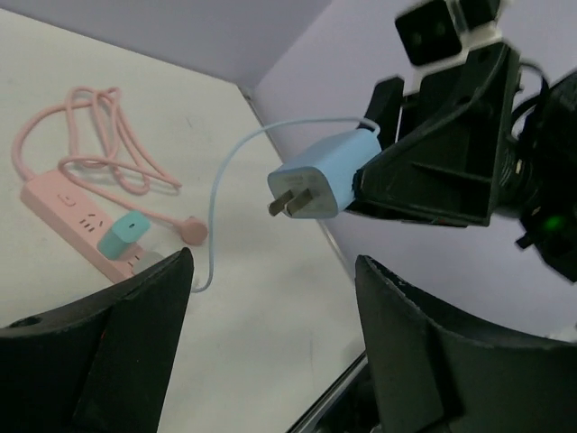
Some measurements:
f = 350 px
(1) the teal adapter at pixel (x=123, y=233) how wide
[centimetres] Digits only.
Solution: 2.8
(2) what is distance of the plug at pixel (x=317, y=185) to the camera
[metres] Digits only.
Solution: 0.158
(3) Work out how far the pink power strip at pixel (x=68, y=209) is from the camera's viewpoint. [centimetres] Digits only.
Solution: 38.2
